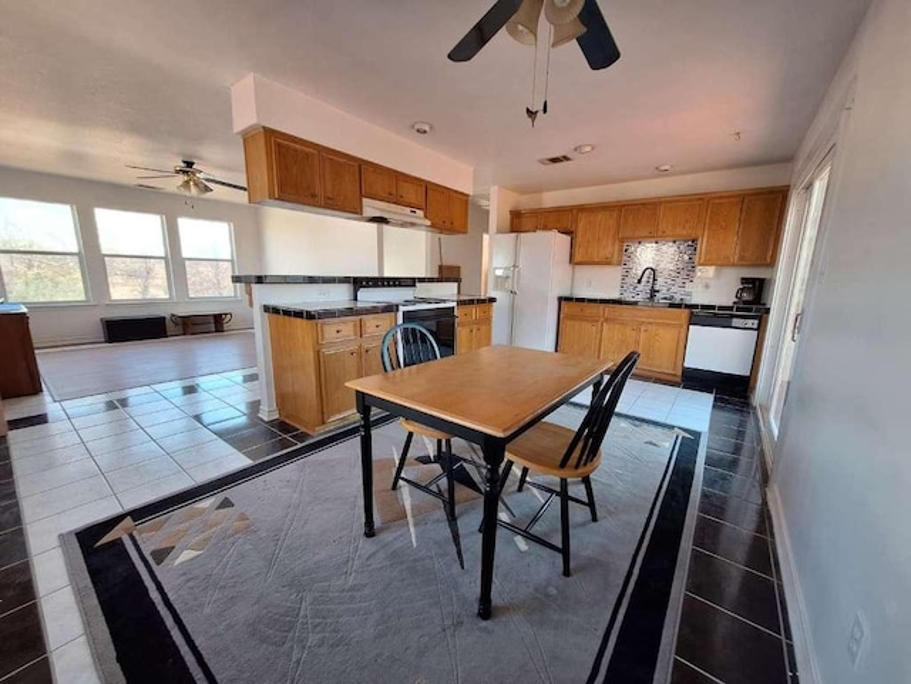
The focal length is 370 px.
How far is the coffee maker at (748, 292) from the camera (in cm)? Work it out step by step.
Opposite edges: (735, 291), (763, 291)
Real size ≈ 31.0 cm
Apparent size = 763 − 735 = 28 px
Depth = focal length × real size / apparent size = 370 × 31.0 / 28 = 409.6 cm
